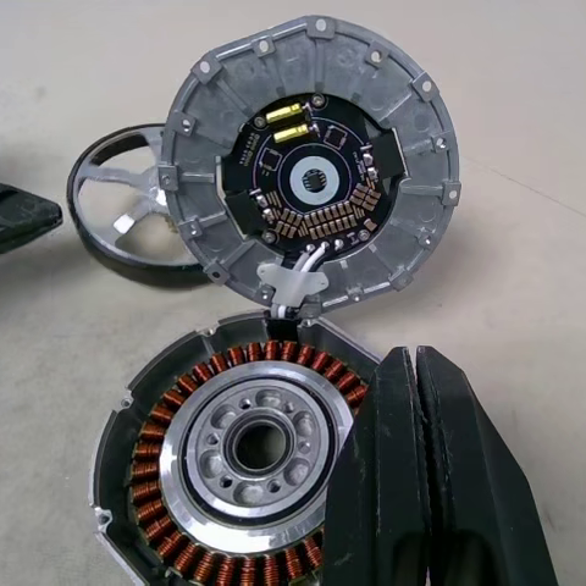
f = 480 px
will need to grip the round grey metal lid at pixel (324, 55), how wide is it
approximately 8.3 centimetres
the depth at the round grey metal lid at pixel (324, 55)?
approximately 12.3 centimetres
